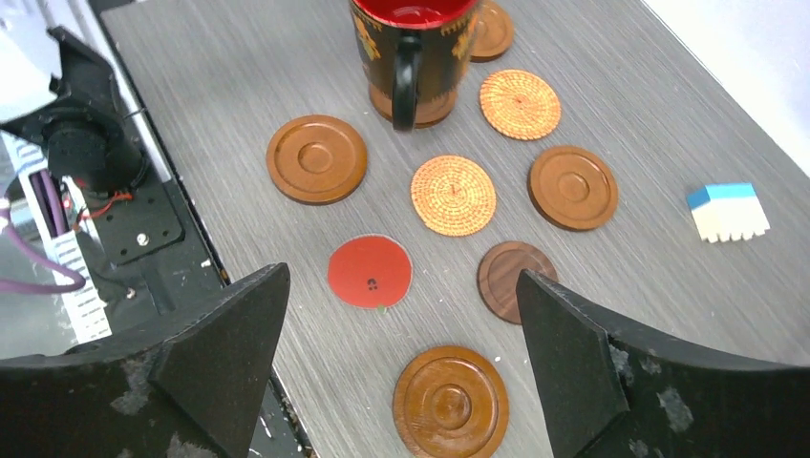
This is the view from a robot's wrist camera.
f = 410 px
Q: On the screen, to get to the woven straw coaster at 454,199, which vertical direction does the stray brown coaster at 451,401 need to take?
A: up
Q: If the gripper fingers can only open to 5 centimeters, is the woven straw coaster at 454,199 too wide to fit between them?
A: yep
Q: Is the stray brown coaster at 451,401 located up or down from the dark brown round wooden coaster at 513,257, as seen in the picture?
A: down
